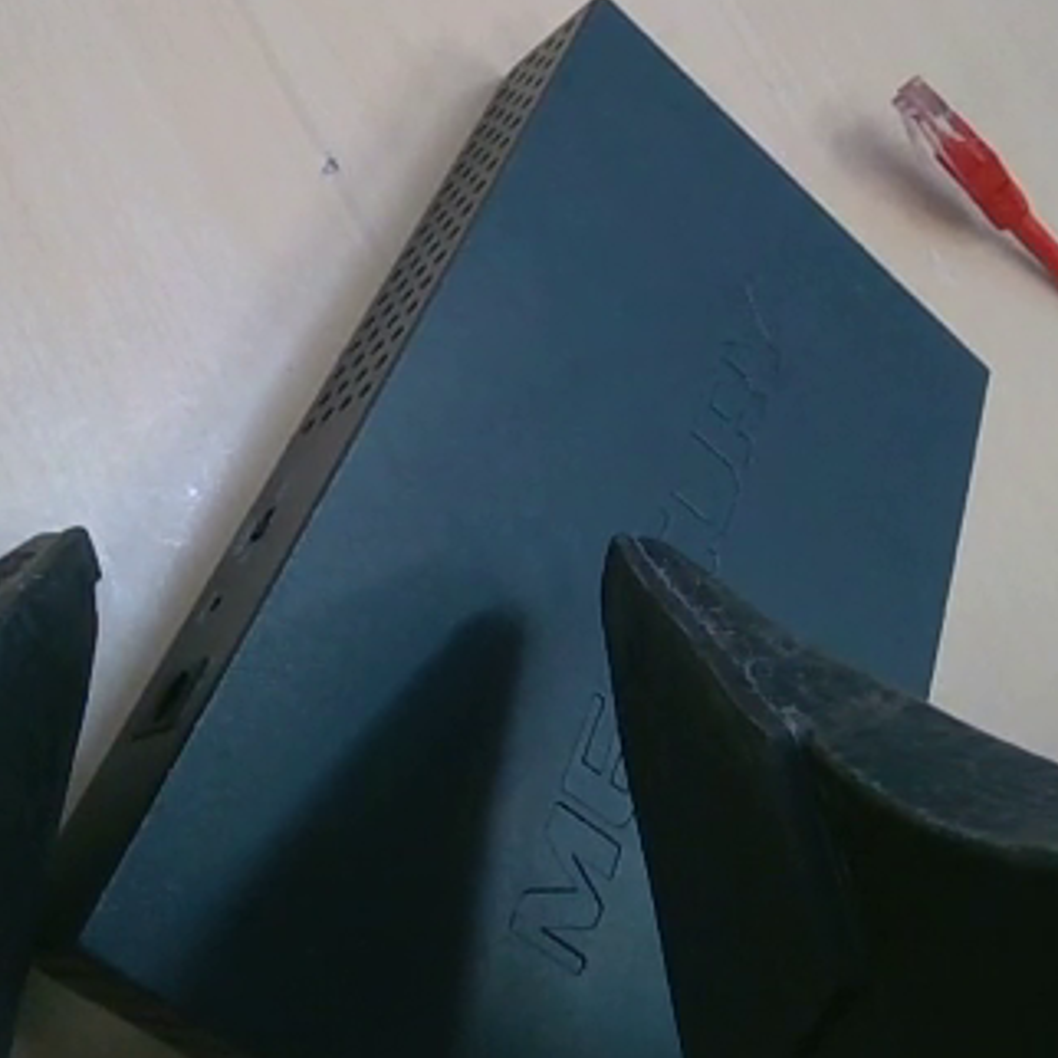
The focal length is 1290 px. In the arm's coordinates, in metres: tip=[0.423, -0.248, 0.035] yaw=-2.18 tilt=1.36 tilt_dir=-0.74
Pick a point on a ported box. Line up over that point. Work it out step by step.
Ported box: pixel (349, 869)
Spot straight below the gripper: (349, 559)
Error right in the image ≈ -0.001 m
Error up in the image ≈ -0.035 m
Image right, in the arm's axes = (cos(yaw), sin(yaw)) = (cos(-2.18), sin(-2.18)) = (-0.572, -0.820)
Image up, in the arm's axes = (-sin(yaw), cos(yaw)) = (0.820, -0.572)
Move = error right × image right + error up × image up = -0.001 × (-0.572, -0.820) + (-0.035) × (0.820, -0.572) = (-0.028, 0.021) m
Target = tip + move = (0.423, -0.248) + (-0.028, 0.021) = (0.395, -0.227) m
Length of the move = √((-0.028)² + 0.021²) = 0.035 m
Already lined up (within 0.02 m)? 0.035 ≥ 0.02, so no
